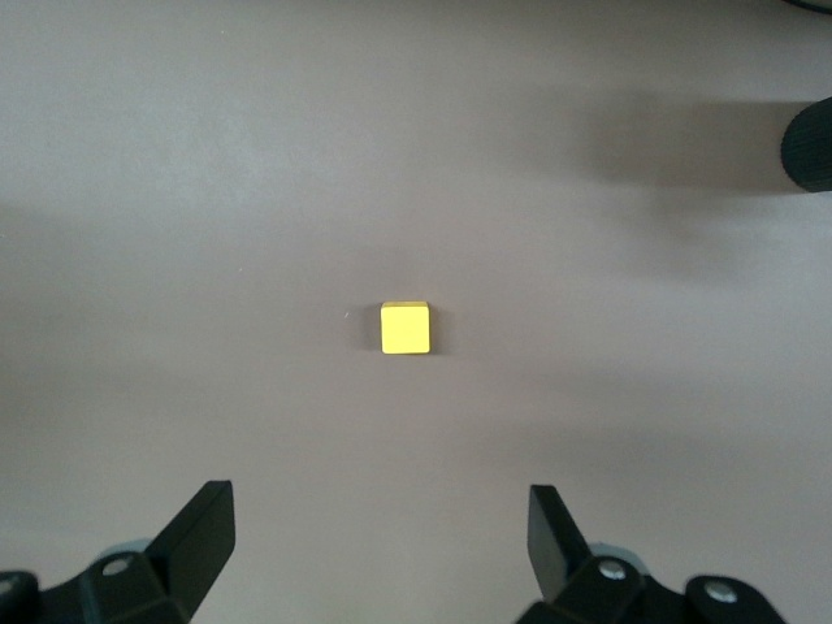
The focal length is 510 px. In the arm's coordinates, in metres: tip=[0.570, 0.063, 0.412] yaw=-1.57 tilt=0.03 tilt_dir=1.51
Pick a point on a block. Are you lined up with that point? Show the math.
Block: pixel (404, 326)
Where the gripper would land: (416, 330)
Offset right in the picture: about -0.012 m
Offset up in the picture: about 0.004 m
Picture right, in the arm's axes = (cos(yaw), sin(yaw)) = (cos(-1.57), sin(-1.57)) = (0.001, -1.000)
Picture up, in the arm's axes = (-sin(yaw), cos(yaw)) = (1.000, 0.001)
Move = offset right * picture right + offset up * picture up = -0.012 * (0.001, -1.000) + 0.004 * (1.000, 0.001) = (0.004, 0.012) m
Goal = tip + move = (0.570, 0.063) + (0.004, 0.012) = (0.574, 0.075) m
Length of the move = sqrt(0.004^2 + 0.012^2) = 0.013 m
Lined up (within 0.02 m)? 0.013 < 0.02, so yes
